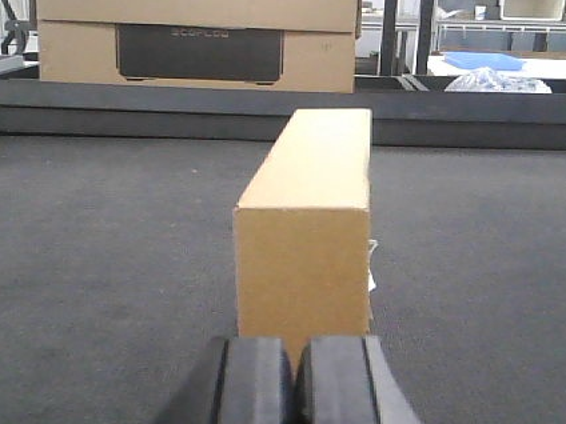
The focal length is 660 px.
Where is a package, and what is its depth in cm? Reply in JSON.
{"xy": [305, 236], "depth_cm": 26.1}
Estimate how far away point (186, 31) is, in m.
0.972
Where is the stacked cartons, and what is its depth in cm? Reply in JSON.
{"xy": [198, 10], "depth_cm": 96.3}
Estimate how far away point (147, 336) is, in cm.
45.7
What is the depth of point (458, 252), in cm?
61.6
